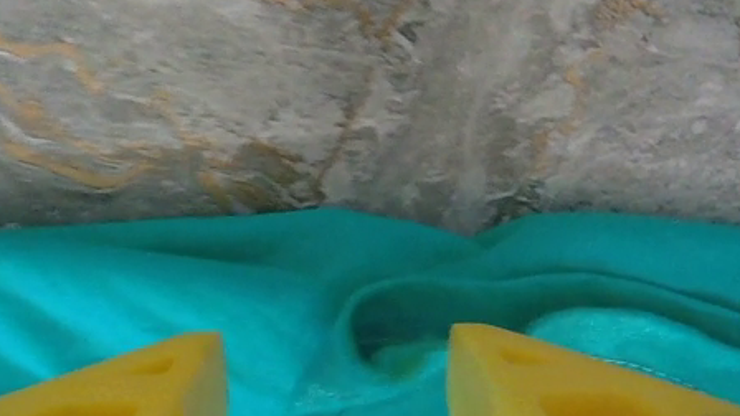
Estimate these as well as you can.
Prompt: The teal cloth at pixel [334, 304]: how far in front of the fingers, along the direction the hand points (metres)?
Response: 0.024 m

